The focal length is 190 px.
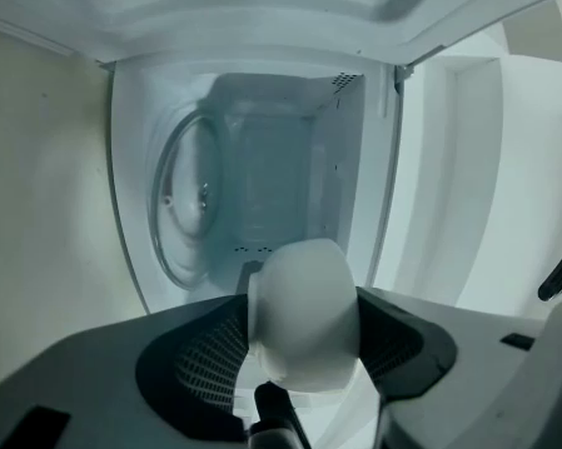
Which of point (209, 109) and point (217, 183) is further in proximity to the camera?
point (217, 183)

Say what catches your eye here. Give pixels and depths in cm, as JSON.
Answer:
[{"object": "turntable", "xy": [190, 201], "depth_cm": 22.9}]

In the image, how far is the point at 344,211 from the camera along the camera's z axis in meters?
0.162

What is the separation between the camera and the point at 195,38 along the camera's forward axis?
80 mm

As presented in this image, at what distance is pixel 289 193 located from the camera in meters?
0.398

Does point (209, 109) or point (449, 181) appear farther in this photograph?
point (449, 181)

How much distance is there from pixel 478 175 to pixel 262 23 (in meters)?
0.616

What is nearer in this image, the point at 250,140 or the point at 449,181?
the point at 250,140

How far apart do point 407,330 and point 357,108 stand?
14.6 centimetres

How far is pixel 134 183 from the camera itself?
0.135m

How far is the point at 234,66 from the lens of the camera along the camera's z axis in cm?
11.2

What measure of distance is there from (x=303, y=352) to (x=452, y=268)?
665 millimetres

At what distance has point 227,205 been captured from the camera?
15.11 inches

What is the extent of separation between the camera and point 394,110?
0.113 meters

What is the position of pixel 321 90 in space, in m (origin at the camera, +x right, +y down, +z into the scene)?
(0.039, -0.139, 0.163)

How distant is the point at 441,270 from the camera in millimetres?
514

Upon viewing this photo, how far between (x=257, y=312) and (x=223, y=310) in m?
0.021

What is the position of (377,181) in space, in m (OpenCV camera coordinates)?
(0.077, -0.033, 0.136)
